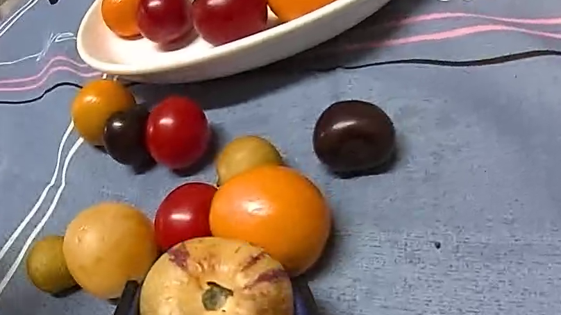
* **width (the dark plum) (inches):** 1.2
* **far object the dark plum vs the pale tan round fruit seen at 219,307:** dark plum
